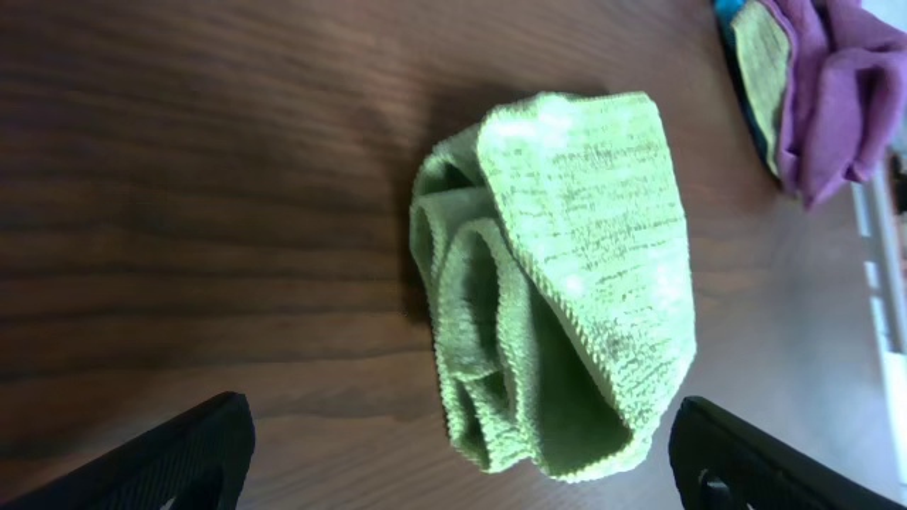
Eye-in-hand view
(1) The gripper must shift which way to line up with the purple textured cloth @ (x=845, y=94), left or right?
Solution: right
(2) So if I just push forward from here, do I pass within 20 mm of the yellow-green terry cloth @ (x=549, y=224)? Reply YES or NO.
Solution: NO
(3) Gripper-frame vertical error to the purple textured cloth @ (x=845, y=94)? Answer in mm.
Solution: up 27
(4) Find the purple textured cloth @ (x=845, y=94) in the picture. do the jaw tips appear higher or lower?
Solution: lower
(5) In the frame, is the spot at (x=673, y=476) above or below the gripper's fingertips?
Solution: below
